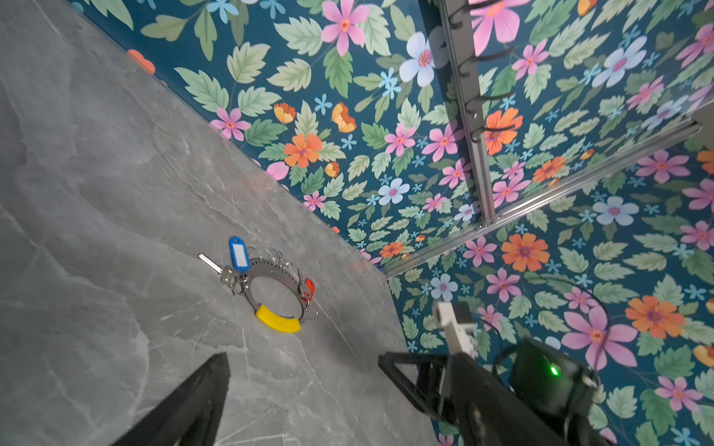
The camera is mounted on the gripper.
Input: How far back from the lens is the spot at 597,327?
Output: 62.4 cm
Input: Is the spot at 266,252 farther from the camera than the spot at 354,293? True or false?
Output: false
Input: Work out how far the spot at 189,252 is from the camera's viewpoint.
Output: 26.7 cm
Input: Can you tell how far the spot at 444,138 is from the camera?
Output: 57.1 cm
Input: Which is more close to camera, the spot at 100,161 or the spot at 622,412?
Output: the spot at 100,161
